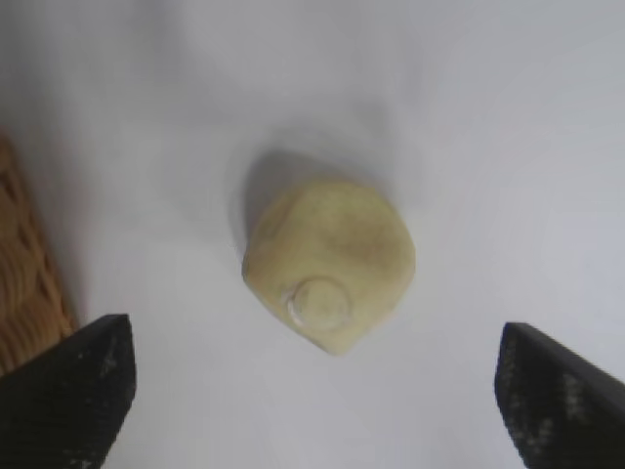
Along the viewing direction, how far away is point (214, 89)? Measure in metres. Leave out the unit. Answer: 0.180
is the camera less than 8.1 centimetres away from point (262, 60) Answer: no
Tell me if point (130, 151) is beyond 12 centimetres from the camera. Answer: yes
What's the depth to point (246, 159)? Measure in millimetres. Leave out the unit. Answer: 185
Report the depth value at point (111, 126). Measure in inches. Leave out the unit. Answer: 7.4
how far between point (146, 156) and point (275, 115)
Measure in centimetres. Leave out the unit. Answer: 5.2
